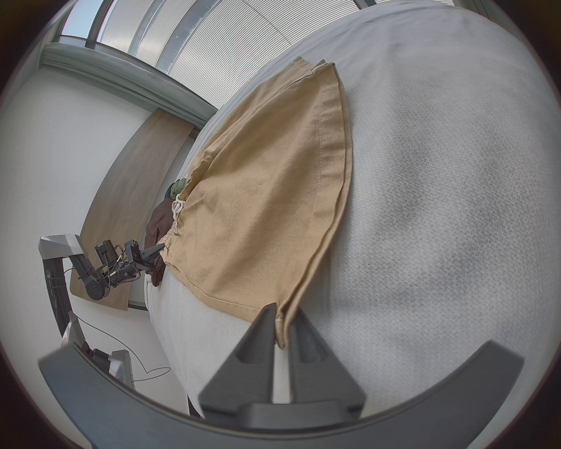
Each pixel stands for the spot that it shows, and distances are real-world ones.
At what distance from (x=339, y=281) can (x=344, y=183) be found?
0.195ft

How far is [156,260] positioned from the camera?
39.0 cm

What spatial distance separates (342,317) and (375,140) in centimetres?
11.0

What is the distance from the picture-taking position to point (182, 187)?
0.478m

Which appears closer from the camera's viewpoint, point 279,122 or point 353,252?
point 353,252

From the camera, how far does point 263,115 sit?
0.152 m

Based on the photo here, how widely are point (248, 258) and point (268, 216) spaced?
0.134 feet

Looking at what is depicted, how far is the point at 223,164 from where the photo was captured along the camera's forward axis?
0.224 m

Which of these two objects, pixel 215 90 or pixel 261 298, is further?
pixel 215 90

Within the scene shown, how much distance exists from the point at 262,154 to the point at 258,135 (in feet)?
0.085

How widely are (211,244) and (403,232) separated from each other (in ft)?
0.647

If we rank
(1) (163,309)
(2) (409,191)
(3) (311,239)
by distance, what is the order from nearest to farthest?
(2) (409,191)
(3) (311,239)
(1) (163,309)

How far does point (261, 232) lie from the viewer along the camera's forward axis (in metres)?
0.124

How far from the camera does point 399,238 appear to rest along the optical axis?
0.201 ft

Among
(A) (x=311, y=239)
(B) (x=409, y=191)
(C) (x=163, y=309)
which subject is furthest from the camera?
(C) (x=163, y=309)

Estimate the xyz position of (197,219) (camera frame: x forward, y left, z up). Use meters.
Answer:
(0.256, 0.149, 0.008)

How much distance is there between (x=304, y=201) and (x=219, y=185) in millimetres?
154

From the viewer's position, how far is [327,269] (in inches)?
3.27

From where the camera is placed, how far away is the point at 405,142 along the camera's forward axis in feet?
0.226

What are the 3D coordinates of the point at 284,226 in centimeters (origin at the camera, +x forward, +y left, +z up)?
(11.6, -0.4, -0.1)

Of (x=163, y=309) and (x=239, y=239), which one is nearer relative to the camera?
(x=239, y=239)

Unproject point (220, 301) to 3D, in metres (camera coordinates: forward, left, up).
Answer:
(0.138, 0.061, -0.078)

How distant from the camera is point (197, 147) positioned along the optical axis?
0.740 metres
